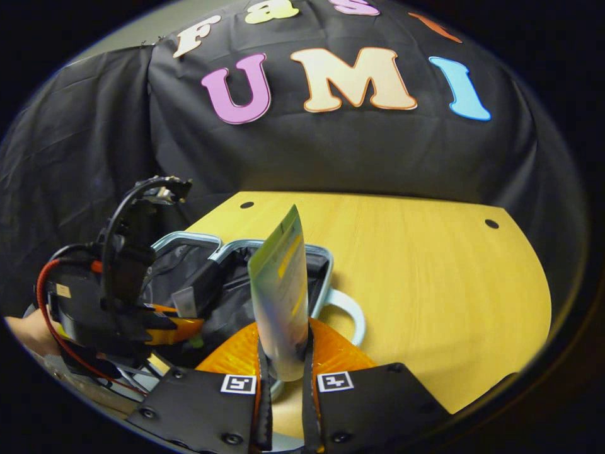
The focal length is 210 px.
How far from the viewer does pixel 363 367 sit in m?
0.074

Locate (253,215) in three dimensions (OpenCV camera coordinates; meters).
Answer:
(-0.163, -0.042, 0.655)

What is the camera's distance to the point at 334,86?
482 mm

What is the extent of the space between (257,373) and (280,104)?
725 millimetres

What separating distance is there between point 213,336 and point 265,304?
0.283 meters

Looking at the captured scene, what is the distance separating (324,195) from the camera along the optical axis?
0.732 metres

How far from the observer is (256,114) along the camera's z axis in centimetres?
58.4

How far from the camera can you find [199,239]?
0.445 meters

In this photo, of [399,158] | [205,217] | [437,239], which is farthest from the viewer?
[205,217]

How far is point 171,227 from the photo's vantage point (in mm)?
865

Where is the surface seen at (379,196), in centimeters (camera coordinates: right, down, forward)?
(27.9, -12.6, 69.1)

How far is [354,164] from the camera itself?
2.071ft

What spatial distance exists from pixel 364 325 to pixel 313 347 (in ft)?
0.624

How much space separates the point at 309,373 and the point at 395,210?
0.615 m

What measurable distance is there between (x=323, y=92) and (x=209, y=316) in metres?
0.731

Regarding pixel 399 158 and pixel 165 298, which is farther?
pixel 399 158

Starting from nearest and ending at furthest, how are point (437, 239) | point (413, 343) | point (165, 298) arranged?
point (413, 343), point (165, 298), point (437, 239)

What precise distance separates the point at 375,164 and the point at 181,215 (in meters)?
0.910

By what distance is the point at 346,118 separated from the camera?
0.542 m

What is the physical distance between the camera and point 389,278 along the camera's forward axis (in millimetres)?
361

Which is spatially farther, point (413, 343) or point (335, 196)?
point (335, 196)

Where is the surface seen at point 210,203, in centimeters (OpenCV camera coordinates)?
(-44.2, -12.9, 89.7)
